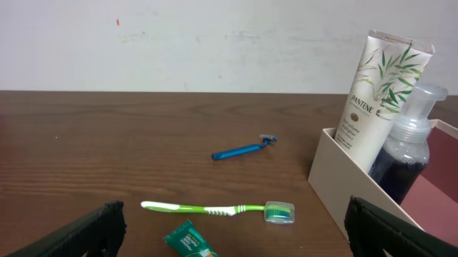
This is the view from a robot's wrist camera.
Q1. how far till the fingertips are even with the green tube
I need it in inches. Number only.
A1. 4.0

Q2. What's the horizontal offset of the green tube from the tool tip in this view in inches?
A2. left: 1.9

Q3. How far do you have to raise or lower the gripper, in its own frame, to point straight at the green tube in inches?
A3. down: 5.8

